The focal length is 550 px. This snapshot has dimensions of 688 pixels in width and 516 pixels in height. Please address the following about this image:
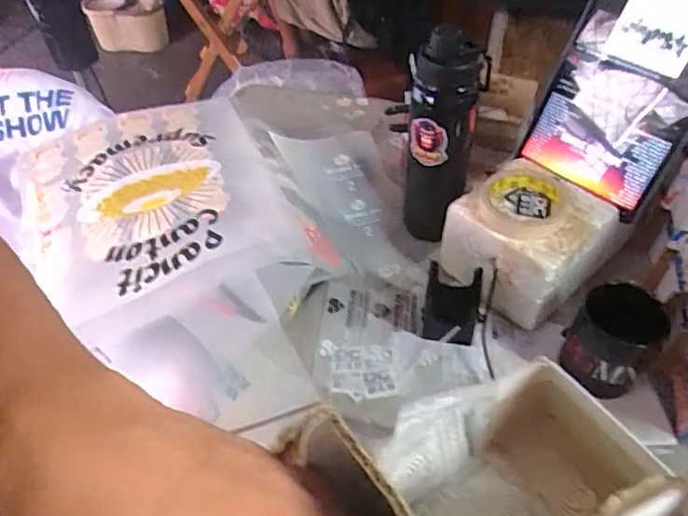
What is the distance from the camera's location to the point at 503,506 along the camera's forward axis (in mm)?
286

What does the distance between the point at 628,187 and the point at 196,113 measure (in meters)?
0.52

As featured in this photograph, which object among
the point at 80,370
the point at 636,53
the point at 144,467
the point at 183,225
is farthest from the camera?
the point at 636,53

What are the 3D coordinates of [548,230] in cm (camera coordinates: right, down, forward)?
(22.0, -3.0, 59.7)

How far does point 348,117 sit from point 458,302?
455 mm

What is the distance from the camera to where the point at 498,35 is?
121.2 centimetres

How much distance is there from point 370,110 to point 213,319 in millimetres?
565

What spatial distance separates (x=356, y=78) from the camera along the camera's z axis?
1.78 metres

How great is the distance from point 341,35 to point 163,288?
147.6 centimetres

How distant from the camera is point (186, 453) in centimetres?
19.2

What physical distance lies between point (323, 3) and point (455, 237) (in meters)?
1.37

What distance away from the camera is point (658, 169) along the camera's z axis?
606mm

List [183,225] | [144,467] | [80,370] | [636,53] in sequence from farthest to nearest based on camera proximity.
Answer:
[636,53] → [183,225] → [80,370] → [144,467]

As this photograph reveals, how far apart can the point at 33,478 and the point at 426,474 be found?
18.5 centimetres

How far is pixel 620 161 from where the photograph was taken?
627 millimetres

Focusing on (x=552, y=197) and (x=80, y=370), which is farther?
(x=552, y=197)

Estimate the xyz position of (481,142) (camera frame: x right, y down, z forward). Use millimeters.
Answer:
(213, -180, 857)

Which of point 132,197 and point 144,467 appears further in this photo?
point 132,197

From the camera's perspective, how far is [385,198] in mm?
776

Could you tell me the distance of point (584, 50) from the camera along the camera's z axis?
634 millimetres

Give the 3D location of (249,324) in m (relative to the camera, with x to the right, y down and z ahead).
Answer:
(-0.089, 0.063, 0.524)

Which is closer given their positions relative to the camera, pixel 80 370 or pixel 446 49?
pixel 80 370

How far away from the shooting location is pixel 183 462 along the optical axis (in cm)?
18.8
